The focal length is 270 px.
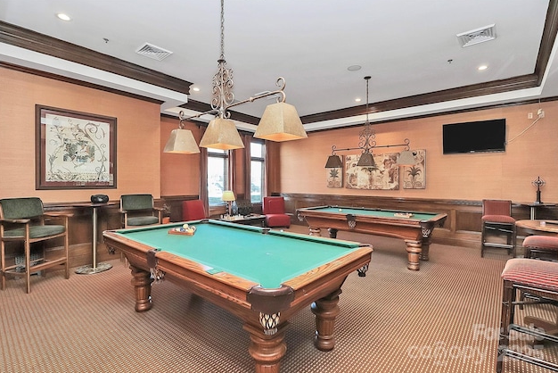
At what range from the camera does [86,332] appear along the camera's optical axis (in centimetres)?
243

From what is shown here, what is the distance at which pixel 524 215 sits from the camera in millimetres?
5087

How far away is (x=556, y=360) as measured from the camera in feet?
6.65

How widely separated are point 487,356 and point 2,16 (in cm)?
585

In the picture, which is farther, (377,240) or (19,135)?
(377,240)

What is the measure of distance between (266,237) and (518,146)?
5.39 m

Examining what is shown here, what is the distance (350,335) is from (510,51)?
4346 millimetres

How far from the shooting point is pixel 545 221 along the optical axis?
3.23m

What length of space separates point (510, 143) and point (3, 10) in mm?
7886

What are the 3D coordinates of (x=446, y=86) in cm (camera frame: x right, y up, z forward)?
(323, 194, 523)

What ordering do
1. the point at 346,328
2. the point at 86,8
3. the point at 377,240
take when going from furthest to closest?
the point at 377,240
the point at 86,8
the point at 346,328

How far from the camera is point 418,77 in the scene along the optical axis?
15.7 ft

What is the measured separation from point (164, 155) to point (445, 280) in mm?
5740

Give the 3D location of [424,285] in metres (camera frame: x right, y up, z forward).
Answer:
(1.89, -1.29, 3.52)

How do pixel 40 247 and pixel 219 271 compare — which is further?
pixel 40 247

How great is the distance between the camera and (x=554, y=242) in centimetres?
316

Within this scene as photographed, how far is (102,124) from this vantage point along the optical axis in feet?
14.8

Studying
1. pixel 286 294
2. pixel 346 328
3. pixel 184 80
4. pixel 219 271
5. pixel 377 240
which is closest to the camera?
pixel 286 294

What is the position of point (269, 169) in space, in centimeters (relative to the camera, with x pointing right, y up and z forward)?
(-29, 55, 855)

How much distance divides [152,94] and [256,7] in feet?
8.99

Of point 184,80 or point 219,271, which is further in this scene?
point 184,80

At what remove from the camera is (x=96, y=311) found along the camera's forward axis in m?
2.81

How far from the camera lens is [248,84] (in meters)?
5.16
